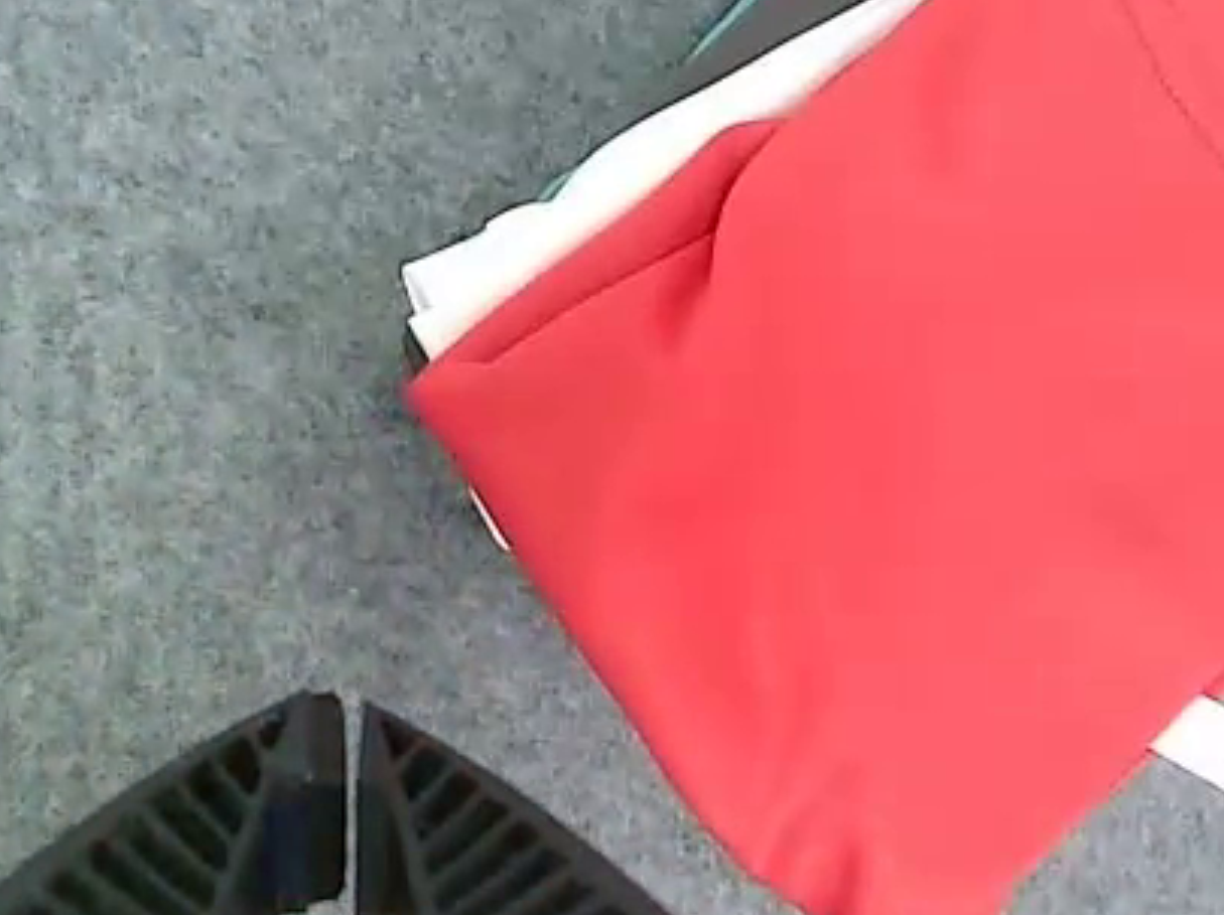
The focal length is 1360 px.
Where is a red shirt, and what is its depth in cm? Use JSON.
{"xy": [953, 391], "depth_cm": 24.4}
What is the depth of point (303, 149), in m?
0.277
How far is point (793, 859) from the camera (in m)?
0.252
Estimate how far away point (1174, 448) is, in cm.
24.9
